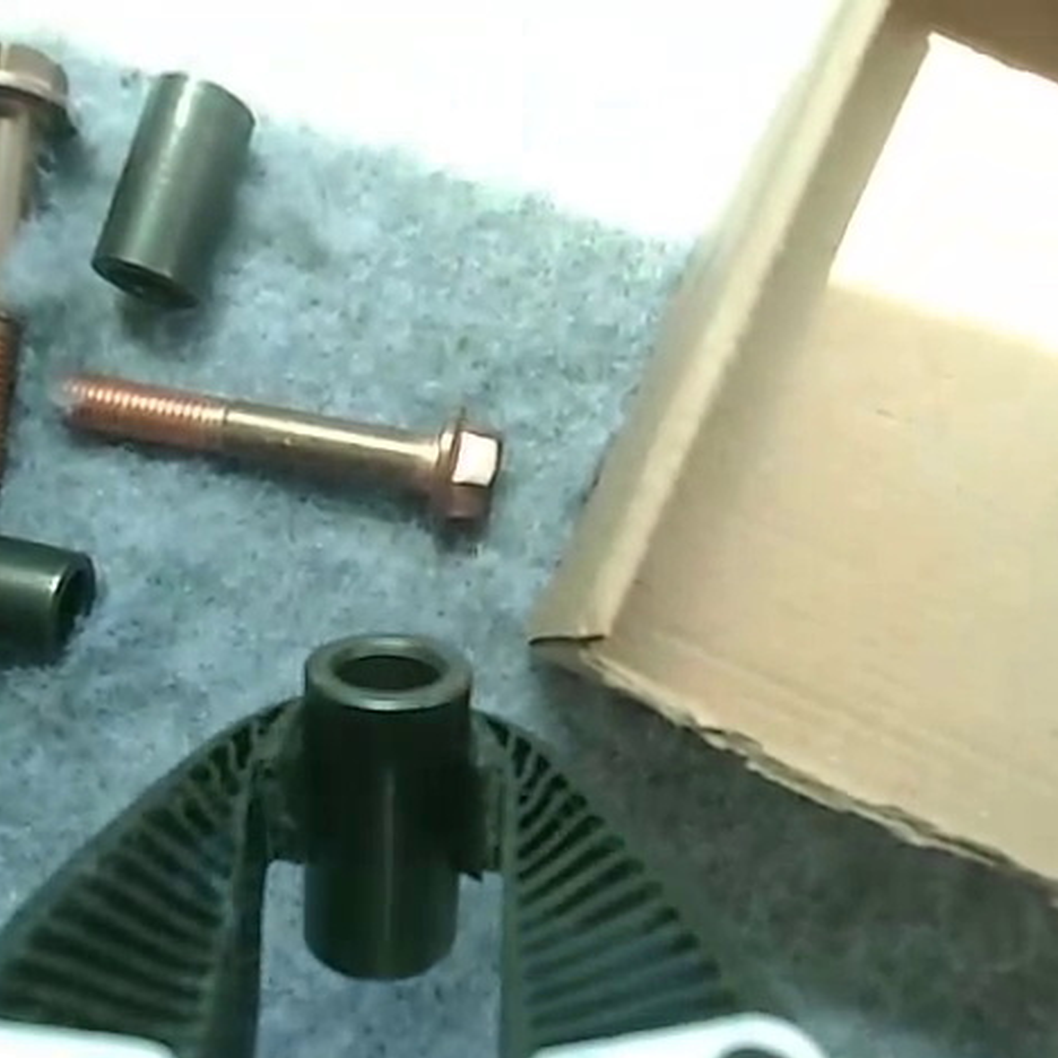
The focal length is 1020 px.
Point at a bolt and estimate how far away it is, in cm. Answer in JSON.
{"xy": [281, 432], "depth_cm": 16.7}
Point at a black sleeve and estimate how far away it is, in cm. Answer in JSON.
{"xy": [383, 828], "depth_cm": 10.6}
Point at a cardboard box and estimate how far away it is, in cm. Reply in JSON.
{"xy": [866, 586], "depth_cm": 17.3}
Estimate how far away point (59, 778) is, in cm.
16.7
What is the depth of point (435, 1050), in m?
0.163
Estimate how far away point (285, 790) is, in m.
0.107
